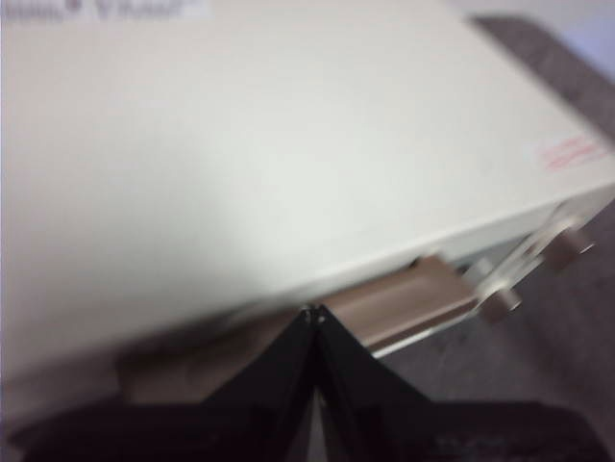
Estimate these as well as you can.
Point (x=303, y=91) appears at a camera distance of 23 cm.
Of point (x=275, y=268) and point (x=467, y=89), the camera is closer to point (x=275, y=268).
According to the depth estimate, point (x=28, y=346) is 13 cm from the camera.
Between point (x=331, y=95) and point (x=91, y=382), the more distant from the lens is point (x=331, y=95).
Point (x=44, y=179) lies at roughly 16 cm from the camera.
